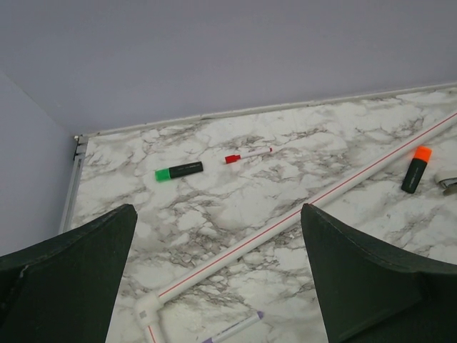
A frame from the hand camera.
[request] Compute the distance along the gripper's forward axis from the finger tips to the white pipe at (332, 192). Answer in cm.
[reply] Estimated 23.3 centimetres.
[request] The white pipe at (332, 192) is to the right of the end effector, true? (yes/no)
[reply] yes
